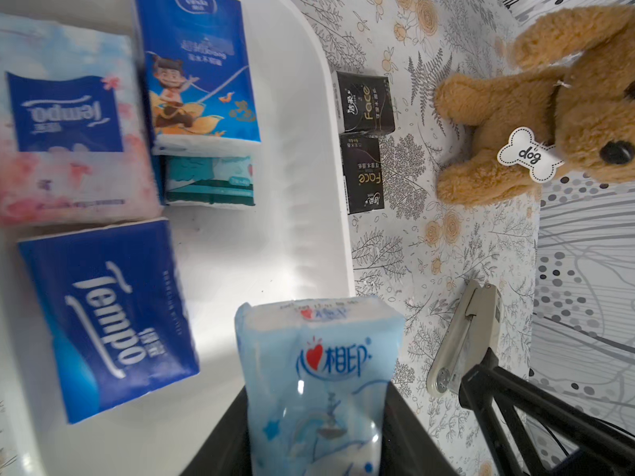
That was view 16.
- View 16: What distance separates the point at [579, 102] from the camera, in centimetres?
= 23
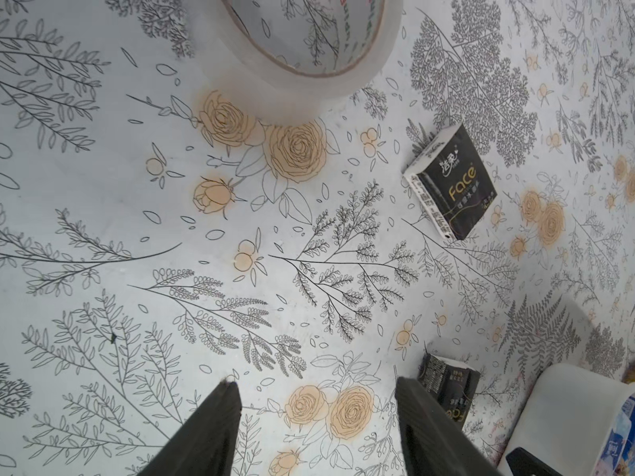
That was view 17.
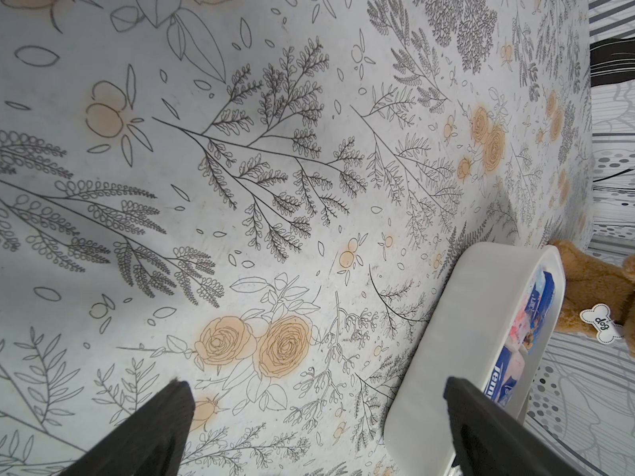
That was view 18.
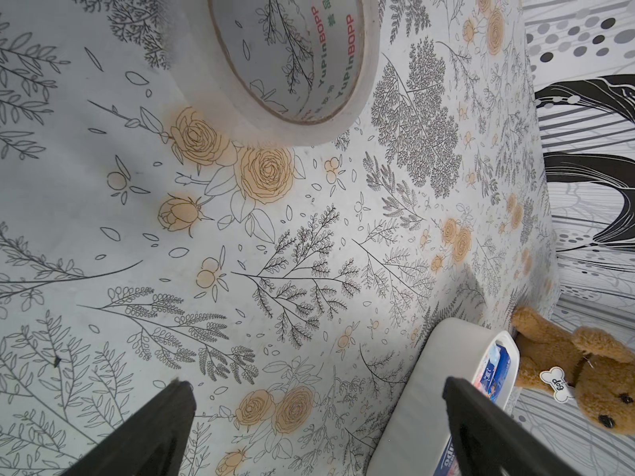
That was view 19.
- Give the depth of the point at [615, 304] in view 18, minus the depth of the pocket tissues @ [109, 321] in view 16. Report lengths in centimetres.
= 29
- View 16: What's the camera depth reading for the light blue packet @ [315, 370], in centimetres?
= 7
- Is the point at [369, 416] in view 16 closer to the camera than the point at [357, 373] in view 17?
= yes
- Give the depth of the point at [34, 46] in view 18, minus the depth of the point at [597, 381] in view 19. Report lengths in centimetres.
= -34
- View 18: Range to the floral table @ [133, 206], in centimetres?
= 10
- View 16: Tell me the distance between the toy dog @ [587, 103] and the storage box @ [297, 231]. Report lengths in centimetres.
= 25
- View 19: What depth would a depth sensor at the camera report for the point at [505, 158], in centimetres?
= 37
